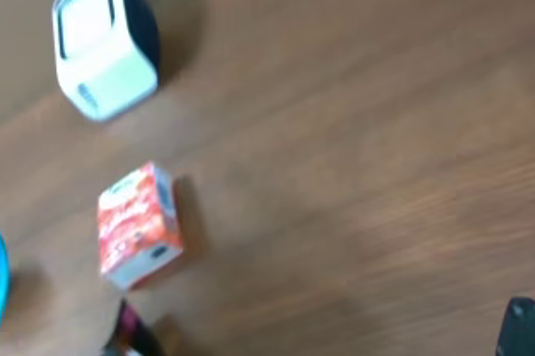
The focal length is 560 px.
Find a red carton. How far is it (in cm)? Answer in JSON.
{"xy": [141, 240], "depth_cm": 35.0}
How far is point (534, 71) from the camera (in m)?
0.289
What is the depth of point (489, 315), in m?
0.229
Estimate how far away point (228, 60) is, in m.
0.477
